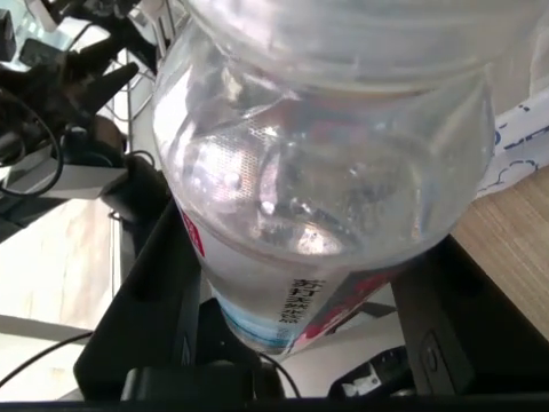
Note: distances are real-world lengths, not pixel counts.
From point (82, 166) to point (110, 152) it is 3.1 cm.
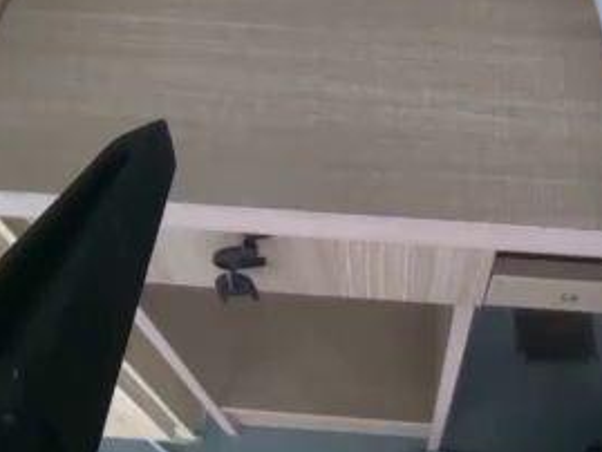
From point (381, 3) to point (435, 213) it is 15.1 cm.
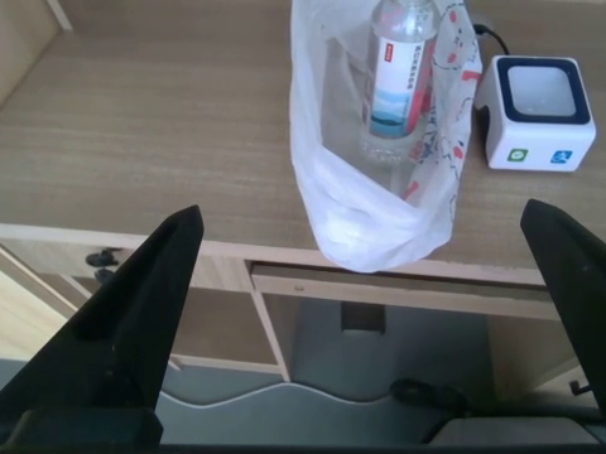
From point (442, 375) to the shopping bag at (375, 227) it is 79.3 cm.
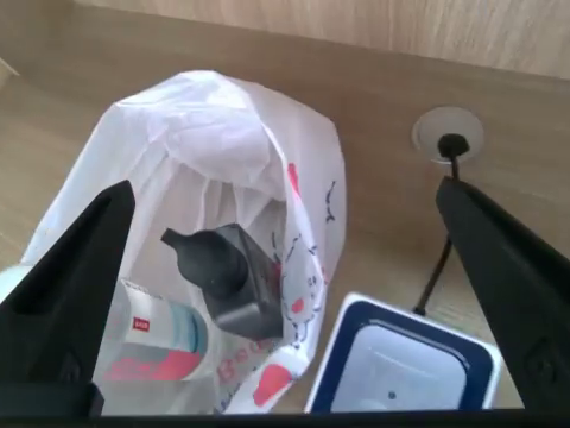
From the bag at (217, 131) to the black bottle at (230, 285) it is 12.9 cm.
